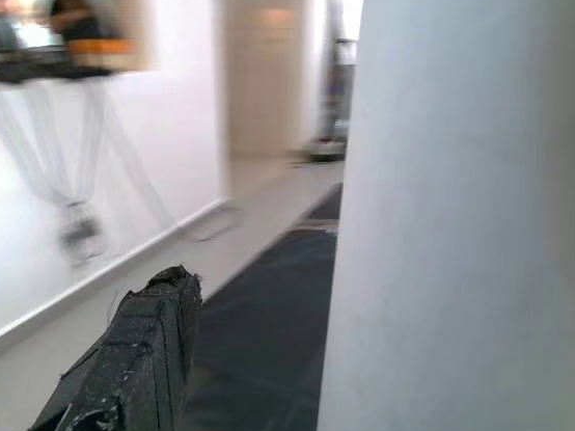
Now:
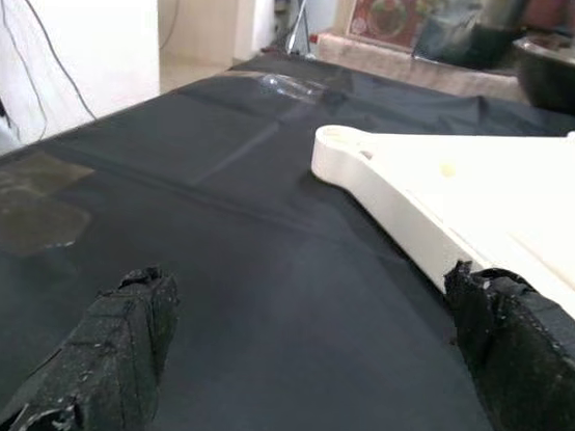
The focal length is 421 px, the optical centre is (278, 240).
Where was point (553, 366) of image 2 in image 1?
on the gripper
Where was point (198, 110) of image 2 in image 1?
[277, 288]
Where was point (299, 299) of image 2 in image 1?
out of view
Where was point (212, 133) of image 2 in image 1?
[291, 319]
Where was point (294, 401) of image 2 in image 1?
out of view
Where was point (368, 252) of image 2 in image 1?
out of view
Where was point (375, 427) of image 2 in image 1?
out of view
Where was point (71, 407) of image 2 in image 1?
on the gripper
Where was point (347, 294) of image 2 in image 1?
out of view
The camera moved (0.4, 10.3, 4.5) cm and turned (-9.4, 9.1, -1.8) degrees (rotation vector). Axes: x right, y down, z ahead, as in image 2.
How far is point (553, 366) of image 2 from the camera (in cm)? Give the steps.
In image 1: it moves with the camera, so can't triangulate
Depth by eye ~ 6.7 cm
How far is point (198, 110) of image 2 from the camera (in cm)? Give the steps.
In image 1: (277, 288)
Lens distortion: small
With the camera's turn undone = (277, 288) rotated by (9.4, -9.1, 1.8) degrees = (209, 218)
Disparity in y = 218 - 110 = 108 px
Pixels from centre = 218 - 240 = -22 px
Depth = (focal length * move down - pixels from centre * move ahead) / disparity = (421 * 10.3 - (-22) * 4.5) / 108 = (4336.3 - (-99)) / 108 = 4435.3 / 108 = 41.1 cm
